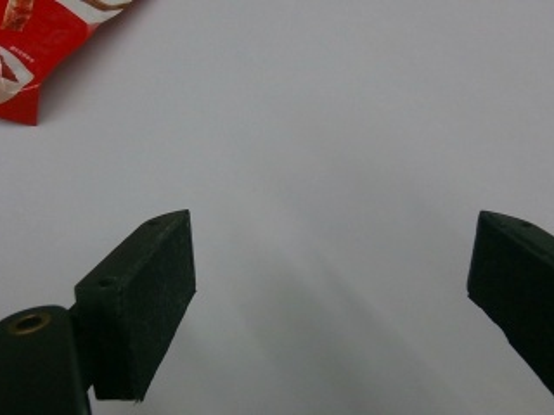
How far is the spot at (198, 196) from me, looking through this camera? The z-distance from the camera to the spot at (198, 196) is 15.3 centimeters.
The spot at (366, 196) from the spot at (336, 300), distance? From the spot at (366, 196) to the spot at (336, 300) it is 5.0 centimeters.
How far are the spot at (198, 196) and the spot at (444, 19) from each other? The spot at (198, 196) and the spot at (444, 19) sit about 21.0 centimeters from each other.
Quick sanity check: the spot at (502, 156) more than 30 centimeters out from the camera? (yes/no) No
